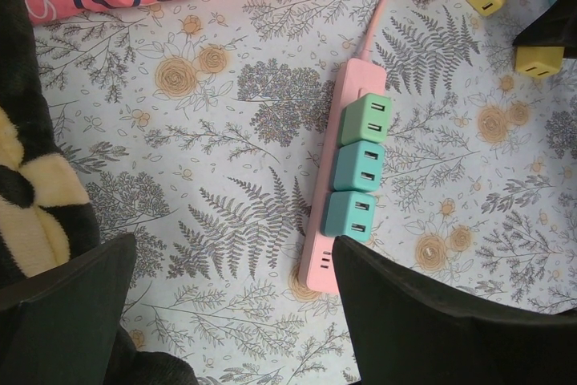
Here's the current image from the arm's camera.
Suppose the camera were aimed squarely at the pink power strip at pixel 361,75. Which way, right or left, should it pan to center the yellow plug at pixel 538,59?
A. left
B. right
-> B
To make the yellow plug at pixel 538,59's bounding box enclose the light blue plug at pixel 359,160 as well, do you extend it on the right or left side?
A. right
B. left
-> B
